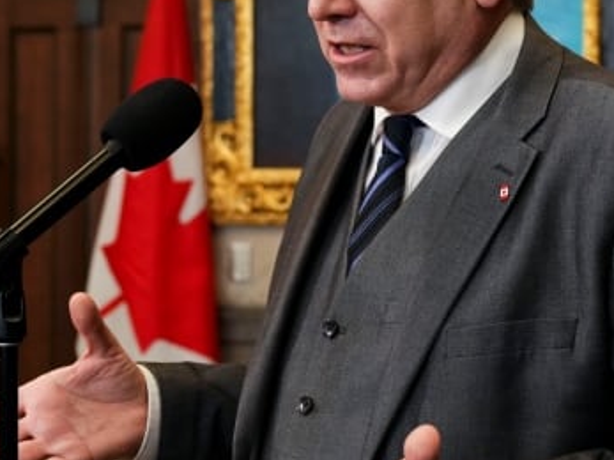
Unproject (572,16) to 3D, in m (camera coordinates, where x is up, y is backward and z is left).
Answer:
(0.52, -3.60, -0.64)

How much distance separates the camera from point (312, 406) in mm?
1493

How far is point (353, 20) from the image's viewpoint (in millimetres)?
1493

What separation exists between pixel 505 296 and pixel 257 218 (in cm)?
251

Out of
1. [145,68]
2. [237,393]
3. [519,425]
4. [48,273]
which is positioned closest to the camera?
[519,425]

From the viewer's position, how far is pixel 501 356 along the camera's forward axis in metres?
1.39

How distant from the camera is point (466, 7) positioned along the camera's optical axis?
1497 mm

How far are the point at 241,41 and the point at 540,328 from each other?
2.56 metres

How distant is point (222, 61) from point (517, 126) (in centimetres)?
248

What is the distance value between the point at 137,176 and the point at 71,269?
0.73 m

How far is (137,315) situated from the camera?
12.2 feet

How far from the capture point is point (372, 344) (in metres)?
1.46

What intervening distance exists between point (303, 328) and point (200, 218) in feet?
7.31

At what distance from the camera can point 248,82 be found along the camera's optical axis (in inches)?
152

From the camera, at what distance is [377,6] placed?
1.47 meters

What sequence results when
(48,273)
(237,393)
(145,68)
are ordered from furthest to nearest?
(48,273) → (145,68) → (237,393)

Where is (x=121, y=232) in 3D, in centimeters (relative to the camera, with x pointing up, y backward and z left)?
(-1, -376, 46)

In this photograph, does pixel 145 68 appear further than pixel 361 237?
Yes

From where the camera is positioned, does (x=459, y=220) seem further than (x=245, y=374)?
No

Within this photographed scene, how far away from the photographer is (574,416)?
4.54 ft

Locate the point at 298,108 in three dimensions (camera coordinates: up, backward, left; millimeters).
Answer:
(311, -3844, 23)

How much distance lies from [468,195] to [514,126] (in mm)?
83

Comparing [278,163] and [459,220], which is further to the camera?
[278,163]
